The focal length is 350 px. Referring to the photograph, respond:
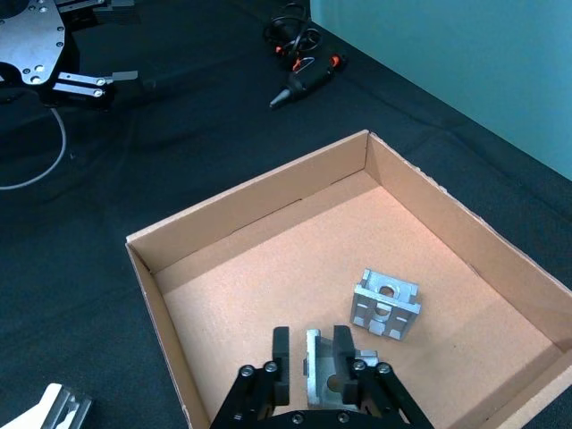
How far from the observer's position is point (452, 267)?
0.800 feet

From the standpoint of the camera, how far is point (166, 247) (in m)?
0.247

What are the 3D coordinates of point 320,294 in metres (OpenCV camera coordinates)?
(0.024, 0.053, 0.238)

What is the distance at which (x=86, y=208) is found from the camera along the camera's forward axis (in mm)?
305

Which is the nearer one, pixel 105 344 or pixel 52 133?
pixel 105 344

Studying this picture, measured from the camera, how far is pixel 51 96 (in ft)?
0.839

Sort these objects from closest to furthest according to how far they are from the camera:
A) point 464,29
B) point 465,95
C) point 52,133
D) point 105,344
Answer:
point 105,344
point 52,133
point 464,29
point 465,95

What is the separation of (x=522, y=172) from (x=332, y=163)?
6.38 inches

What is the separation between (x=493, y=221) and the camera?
26.7 cm

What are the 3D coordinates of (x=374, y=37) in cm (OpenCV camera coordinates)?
(20.8, -41.2, 81.2)

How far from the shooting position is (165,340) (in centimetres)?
19.8

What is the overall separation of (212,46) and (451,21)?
16.98 inches

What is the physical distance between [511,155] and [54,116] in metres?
0.475

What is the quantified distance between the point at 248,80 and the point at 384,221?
0.827 ft

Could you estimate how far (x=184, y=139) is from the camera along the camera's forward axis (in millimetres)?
357

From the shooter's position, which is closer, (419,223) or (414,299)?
(414,299)

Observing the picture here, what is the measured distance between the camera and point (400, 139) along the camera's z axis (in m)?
0.333

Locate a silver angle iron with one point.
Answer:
(313, 368)
